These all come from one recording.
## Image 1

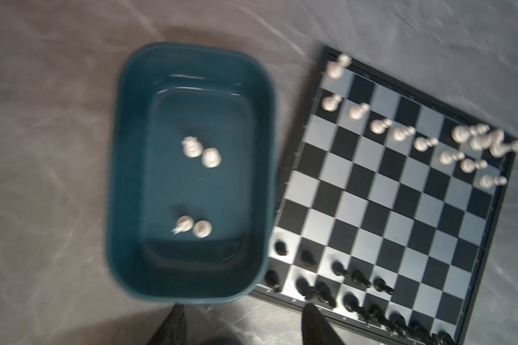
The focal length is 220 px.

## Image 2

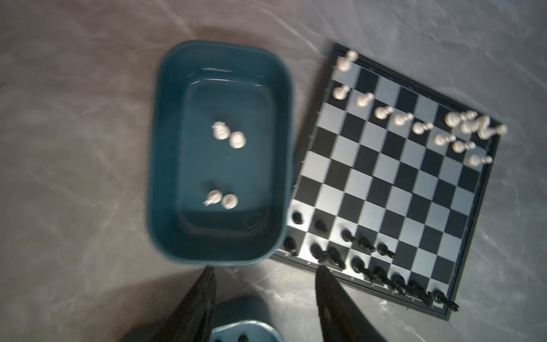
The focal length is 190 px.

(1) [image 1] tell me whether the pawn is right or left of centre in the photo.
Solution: Right
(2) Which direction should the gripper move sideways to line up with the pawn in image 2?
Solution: Right
